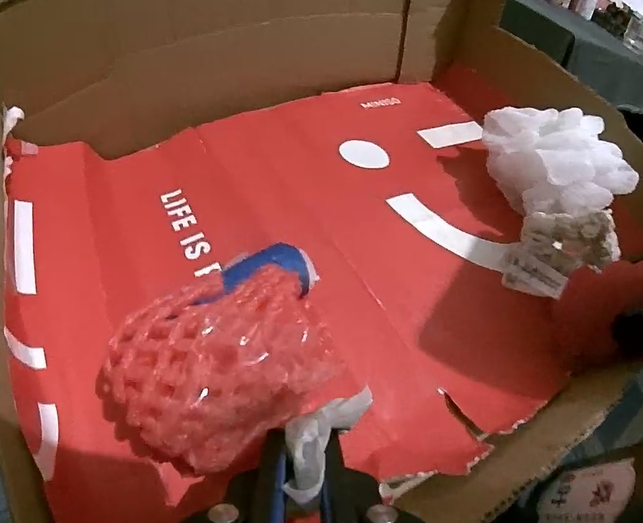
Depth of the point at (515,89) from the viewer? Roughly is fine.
Around 27 centimeters
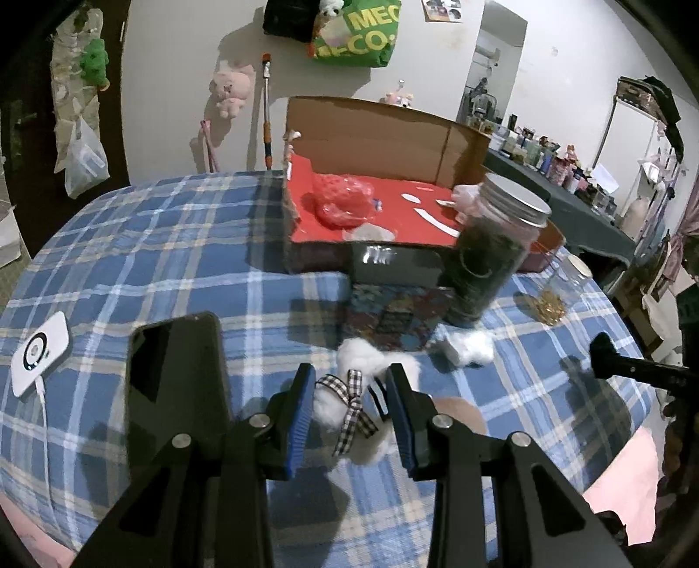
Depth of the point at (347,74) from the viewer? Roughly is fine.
Around 88 centimeters
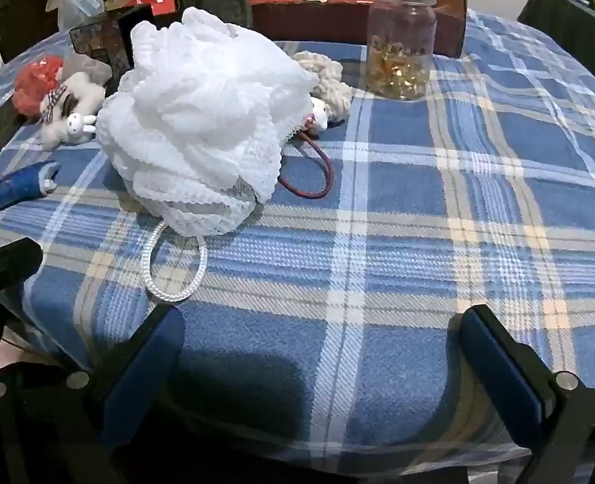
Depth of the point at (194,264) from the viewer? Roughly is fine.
Around 13 centimeters
